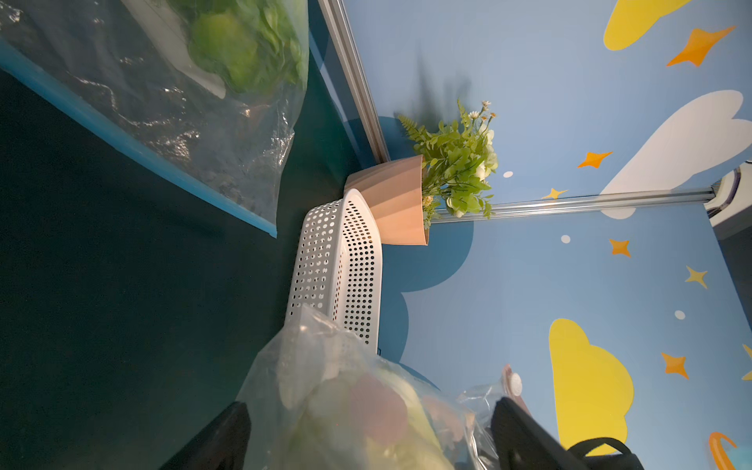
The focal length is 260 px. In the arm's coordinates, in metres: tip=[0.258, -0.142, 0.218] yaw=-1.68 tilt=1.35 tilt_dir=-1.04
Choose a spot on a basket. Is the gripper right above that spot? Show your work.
Basket: pixel (333, 271)
Where the gripper would land: (34, 369)
Gap right in the image ≈ 0.215 m
Gap up in the image ≈ 0.069 m
Image right, in the arm's axes = (cos(yaw), sin(yaw)) = (cos(-1.68), sin(-1.68)) = (-0.109, -0.994)
Image up, in the arm's axes = (-sin(yaw), cos(yaw)) = (0.994, -0.109)
Move = gap right × image right + gap up × image up = 0.215 × (-0.109, -0.994) + 0.069 × (0.994, -0.109) = (0.045, -0.221) m
Target = tip + move = (0.258, -0.142) + (0.045, -0.221) = (0.303, -0.363) m
Length of the move = √(0.045² + (-0.221)²) = 0.226 m
Lined up (within 0.02 m)? 0.226 ≥ 0.02, so no
